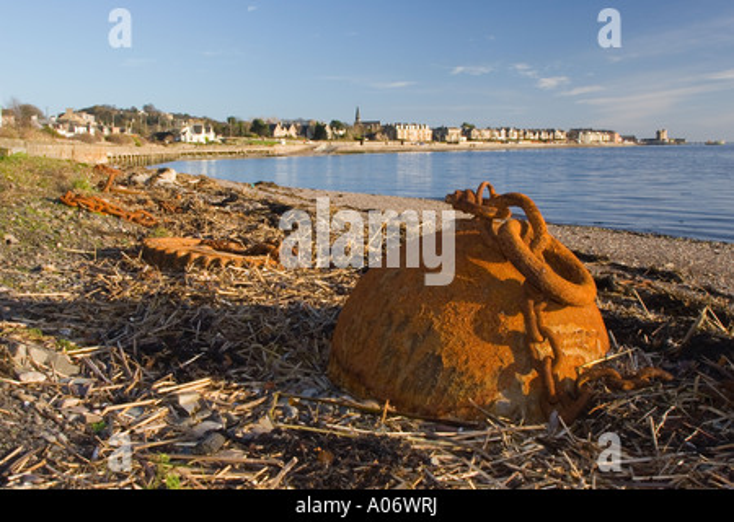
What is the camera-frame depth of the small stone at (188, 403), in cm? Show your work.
Edges: (177, 403), (199, 403)
True size across the view: about 13.6 cm
Apparent size = 199 - 177 = 22 px
Focal length: about 560 px
Depth = focal length * true size / apparent size = 560 * 13.6 / 22 = 346.2 cm
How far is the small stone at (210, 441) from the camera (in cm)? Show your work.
Edges: (198, 454), (223, 434)
True size across the view: about 16.9 cm
Apparent size = sqrt((223 - 198)^2 + (454 - 434)^2) = 32 px
Depth = focal length * true size / apparent size = 560 * 16.9 / 32 = 295.8 cm
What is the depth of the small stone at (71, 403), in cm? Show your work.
Edges: (59, 403), (81, 404)
True size across the view: about 12.9 cm
Apparent size = sqrt((81 - 59)^2 + (404 - 403)^2) = 22 px
Depth = focal length * true size / apparent size = 560 * 12.9 / 22 = 328.4 cm
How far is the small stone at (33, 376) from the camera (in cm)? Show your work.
Edges: (18, 377), (45, 376)
True size across the view: about 17.5 cm
Apparent size = sqrt((45 - 18)^2 + (377 - 376)^2) = 27 px
Depth = focal length * true size / apparent size = 560 * 17.5 / 27 = 363.0 cm
